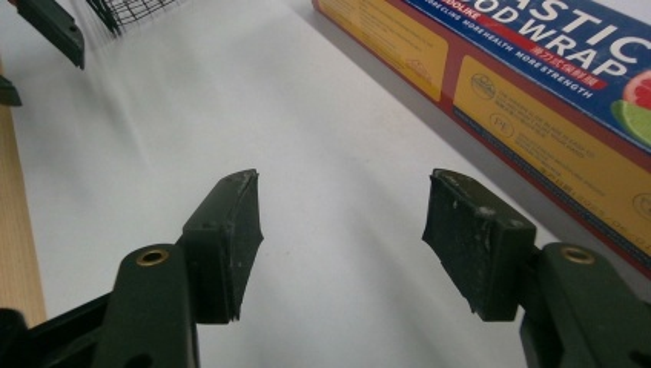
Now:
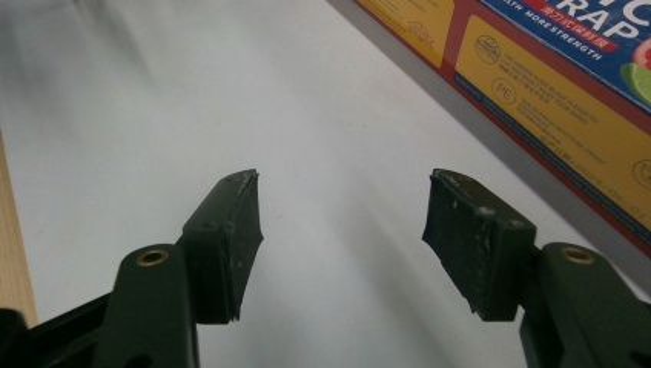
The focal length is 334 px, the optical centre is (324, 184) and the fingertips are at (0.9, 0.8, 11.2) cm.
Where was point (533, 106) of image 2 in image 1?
[530, 140]
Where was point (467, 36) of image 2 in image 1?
[462, 73]
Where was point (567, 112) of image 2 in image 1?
[564, 146]
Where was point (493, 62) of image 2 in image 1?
[489, 98]
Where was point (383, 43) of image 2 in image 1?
[383, 79]
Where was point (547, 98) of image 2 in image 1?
[543, 133]
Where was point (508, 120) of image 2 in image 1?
[508, 152]
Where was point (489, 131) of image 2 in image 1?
[489, 162]
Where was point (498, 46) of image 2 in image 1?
[492, 84]
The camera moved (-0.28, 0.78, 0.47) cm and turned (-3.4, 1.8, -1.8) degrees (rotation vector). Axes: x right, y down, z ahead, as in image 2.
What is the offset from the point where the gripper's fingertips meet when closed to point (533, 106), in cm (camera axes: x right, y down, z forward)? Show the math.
Same point in image 1: (530, 140)
Lens distortion: small
With the camera's turn undone = (530, 140) rotated by (3.4, -1.8, 1.8) degrees = (519, 127)
Disparity in y = 127 − 106 = 21 px
Pixels from centre = 127 − 184 = -57 px
Depth = (focal length × move down − pixels from centre × move ahead) ÷ disparity = (334 × 0.78 − (-57) × 0.47) ÷ 21 = (260.52 − (-26.79)) ÷ 21 = 287.31 ÷ 21 = 13.7 cm
Right of the camera = (x − centre x) × depth ÷ focal length = (533 − 324) × 13.7 ÷ 334 = 8.6 cm
Down from the camera = (y − centre y) × depth ÷ focal length = (106 − 184) × 13.7 ÷ 334 = -3.2 cm
From the fingertips = (right, down, depth) − fingertips = (8.6, -3.2, 13.7) − (0.9, 0.8, 11.2) = (7.7, -4.0, 2.5) cm
Between the fingers? no
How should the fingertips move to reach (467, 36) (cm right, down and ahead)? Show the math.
Same point in image 1: (462, 73)
Lens distortion: small, but the point shifts too little to triangulate reliably
Depth by eye ≈ 14.7 cm
Right of the camera = (x − centre x) × depth ÷ focal length = (467 − 324) × 14.7 ÷ 334 = 6.3 cm
Down from the camera = (y − centre y) × depth ÷ focal length = (36 − 184) × 14.7 ÷ 334 = -6.5 cm
From the fingertips = (right, down, depth) − fingertips = (6.3, -6.5, 14.7) − (0.9, 0.8, 11.2) = (5.4, -7.3, 3.5) cm
Between the fingers? no
